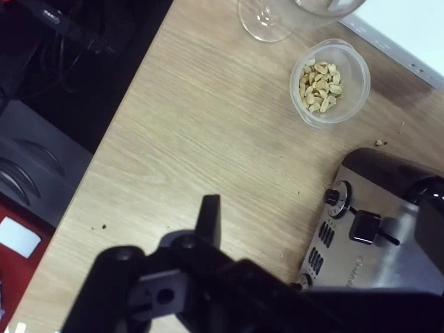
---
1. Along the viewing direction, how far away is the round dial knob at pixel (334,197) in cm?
That's 46 centimetres.
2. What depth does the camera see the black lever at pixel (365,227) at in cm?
37 centimetres from the camera.
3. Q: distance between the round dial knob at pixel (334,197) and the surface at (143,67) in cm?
Around 29 centimetres, point to point.
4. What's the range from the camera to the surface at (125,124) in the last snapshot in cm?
Depth: 47 centimetres.
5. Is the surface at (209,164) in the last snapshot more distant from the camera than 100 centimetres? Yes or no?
No
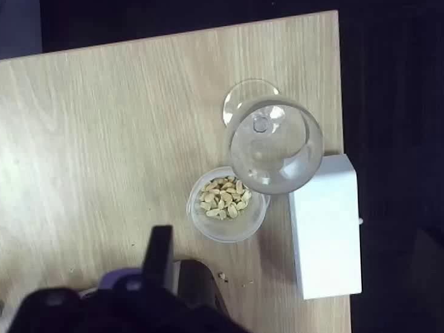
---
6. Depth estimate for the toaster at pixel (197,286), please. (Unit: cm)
Roughly 54 centimetres from the viewpoint.
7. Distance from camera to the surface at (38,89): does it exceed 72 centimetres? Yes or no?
No
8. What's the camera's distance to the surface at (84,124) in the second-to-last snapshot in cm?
I'd say 118 centimetres.
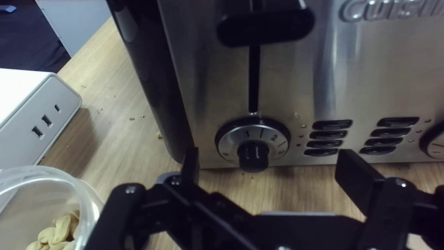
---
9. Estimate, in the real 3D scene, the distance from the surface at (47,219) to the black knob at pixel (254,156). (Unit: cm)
15 centimetres
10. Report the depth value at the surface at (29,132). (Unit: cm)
Roughly 22 centimetres from the viewpoint.
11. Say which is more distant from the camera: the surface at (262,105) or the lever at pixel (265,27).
The surface at (262,105) is further.
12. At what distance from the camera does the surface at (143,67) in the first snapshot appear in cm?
It's 45 centimetres away.
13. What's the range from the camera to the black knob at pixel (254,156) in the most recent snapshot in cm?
About 16 centimetres from the camera.
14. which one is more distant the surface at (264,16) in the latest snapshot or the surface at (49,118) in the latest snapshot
The more distant is the surface at (49,118) in the latest snapshot.
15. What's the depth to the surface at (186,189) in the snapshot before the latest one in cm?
Roughly 60 centimetres from the viewpoint.
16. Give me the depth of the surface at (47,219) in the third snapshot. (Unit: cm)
Looks like 17 centimetres.
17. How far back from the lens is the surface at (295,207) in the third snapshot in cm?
The depth is 19 centimetres.
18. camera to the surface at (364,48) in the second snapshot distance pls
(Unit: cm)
Somewhere near 129 centimetres.
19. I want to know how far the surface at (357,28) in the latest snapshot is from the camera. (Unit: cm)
It's 11 centimetres away.
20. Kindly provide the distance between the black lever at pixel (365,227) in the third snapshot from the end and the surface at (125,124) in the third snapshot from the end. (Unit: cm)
Estimated: 31 centimetres.
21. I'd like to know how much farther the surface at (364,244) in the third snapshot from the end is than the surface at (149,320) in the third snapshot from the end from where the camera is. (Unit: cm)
27 centimetres more distance.
